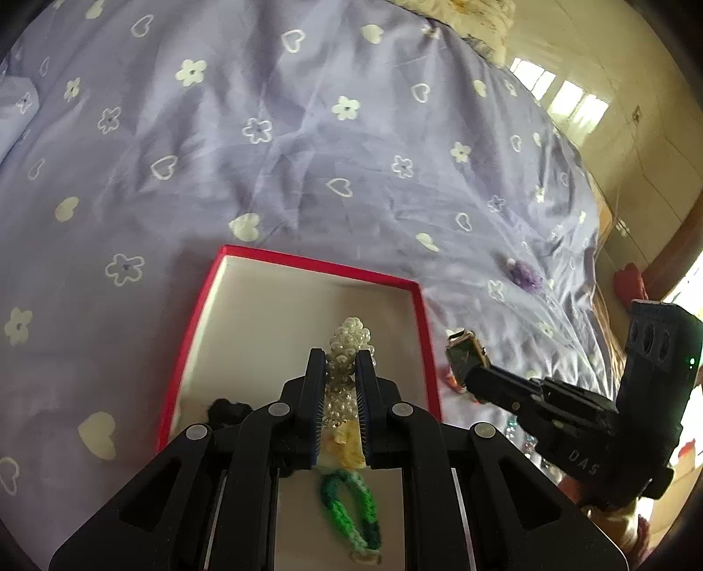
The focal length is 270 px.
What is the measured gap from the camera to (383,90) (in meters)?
0.351

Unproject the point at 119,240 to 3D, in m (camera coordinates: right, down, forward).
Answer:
(-0.226, -0.050, 0.209)

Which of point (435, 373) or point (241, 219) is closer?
point (435, 373)

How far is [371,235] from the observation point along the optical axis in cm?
33.5

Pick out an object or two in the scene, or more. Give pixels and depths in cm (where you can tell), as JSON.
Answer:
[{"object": "pearl bracelet", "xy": [349, 338]}, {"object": "red box", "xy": [420, 316], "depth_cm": 27.0}, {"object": "green braided bracelet", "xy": [351, 506]}]

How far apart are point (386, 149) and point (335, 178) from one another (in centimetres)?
12.2

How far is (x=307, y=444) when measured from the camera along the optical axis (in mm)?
69

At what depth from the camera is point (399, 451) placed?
0.065 m

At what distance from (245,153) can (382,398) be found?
34.7cm

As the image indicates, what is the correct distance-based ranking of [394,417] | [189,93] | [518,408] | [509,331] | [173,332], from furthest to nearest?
[509,331], [189,93], [173,332], [518,408], [394,417]

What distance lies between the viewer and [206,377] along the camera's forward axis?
0.621 feet

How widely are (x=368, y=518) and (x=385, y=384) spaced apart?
0.463 feet

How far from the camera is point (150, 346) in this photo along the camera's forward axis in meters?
0.177

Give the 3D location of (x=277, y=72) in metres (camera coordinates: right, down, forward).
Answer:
(-0.085, -0.297, 0.276)

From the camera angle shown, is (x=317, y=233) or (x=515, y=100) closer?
(x=317, y=233)

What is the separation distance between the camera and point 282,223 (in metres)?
0.308

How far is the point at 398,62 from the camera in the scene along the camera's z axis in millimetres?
324

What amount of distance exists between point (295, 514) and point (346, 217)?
320 millimetres
